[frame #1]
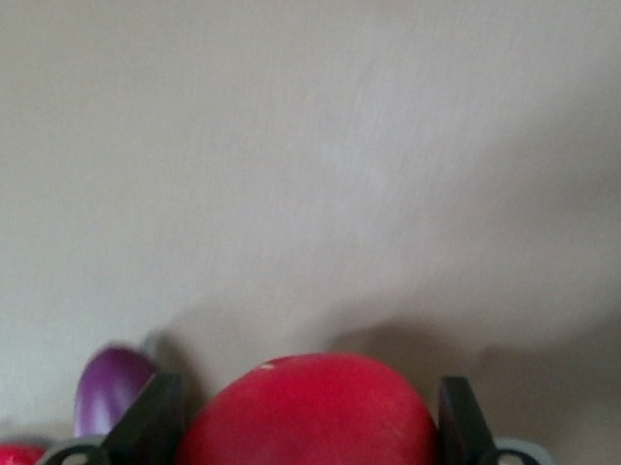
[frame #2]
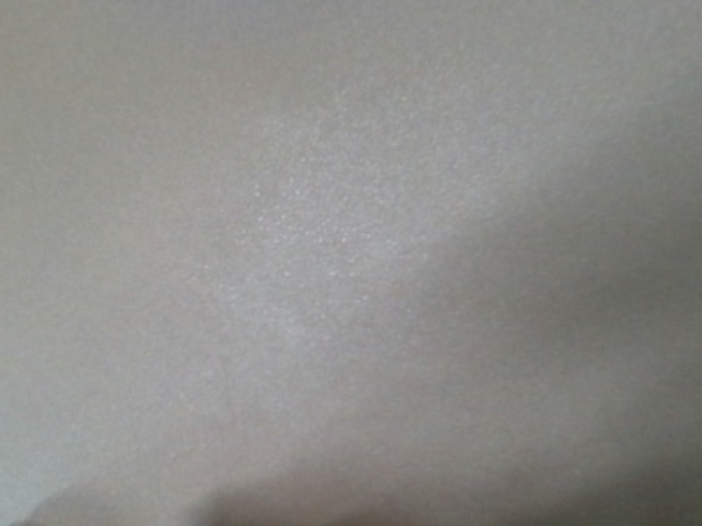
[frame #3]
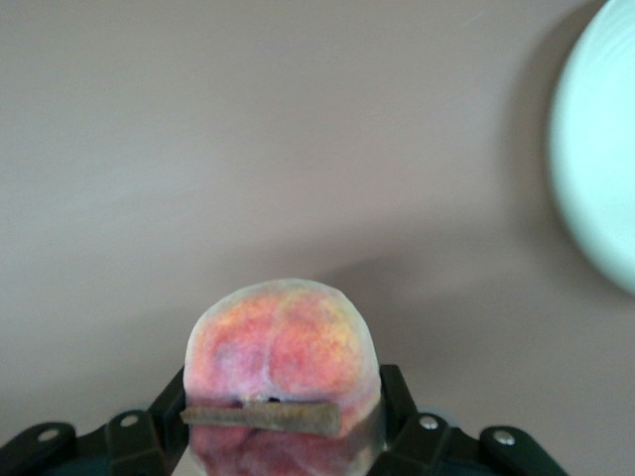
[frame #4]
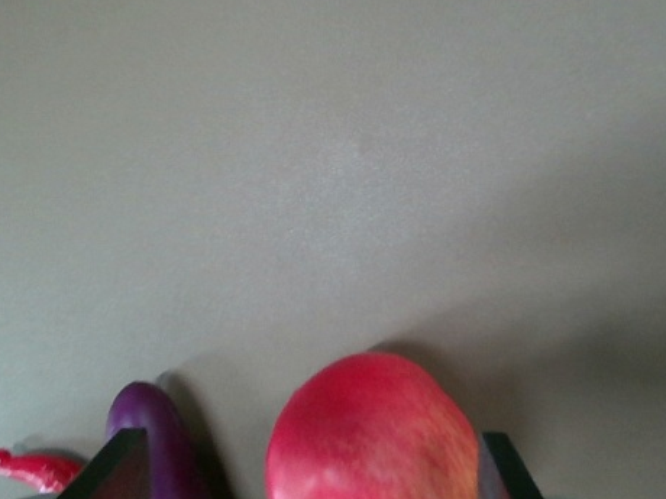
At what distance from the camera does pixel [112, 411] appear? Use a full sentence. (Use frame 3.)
Pixel [112, 411] lies at roughly 245 millimeters from the camera.
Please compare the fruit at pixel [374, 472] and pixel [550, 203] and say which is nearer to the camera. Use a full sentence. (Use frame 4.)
Of the fruit at pixel [374, 472] and pixel [550, 203], nearest the camera position is the fruit at pixel [374, 472].
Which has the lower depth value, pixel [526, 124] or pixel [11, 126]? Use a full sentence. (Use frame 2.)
In the depth comparison of pixel [526, 124] and pixel [11, 126], the closer one is pixel [526, 124].
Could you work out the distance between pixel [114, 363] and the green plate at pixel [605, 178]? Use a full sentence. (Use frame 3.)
As the crow flies, pixel [114, 363] to the green plate at pixel [605, 178] is 352 millimeters.
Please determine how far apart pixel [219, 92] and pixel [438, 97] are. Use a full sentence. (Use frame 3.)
The actual distance between pixel [219, 92] and pixel [438, 97] is close to 143 millimeters.
